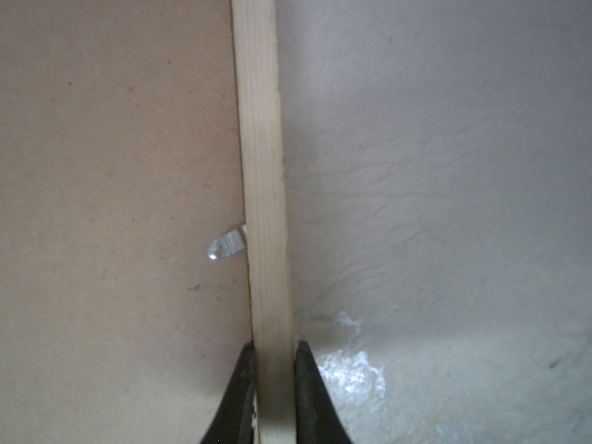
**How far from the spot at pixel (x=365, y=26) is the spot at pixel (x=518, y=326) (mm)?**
approx. 134mm

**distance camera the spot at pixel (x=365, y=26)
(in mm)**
approx. 102mm

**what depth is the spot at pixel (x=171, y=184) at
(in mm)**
approx. 101mm

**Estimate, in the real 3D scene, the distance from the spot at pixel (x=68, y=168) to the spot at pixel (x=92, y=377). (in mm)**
approx. 86mm

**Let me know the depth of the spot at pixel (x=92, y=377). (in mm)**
approx. 104mm

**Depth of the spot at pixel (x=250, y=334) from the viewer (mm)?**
approx. 109mm

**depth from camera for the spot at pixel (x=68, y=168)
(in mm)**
approx. 97mm

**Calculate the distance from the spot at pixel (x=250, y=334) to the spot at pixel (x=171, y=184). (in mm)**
approx. 70mm

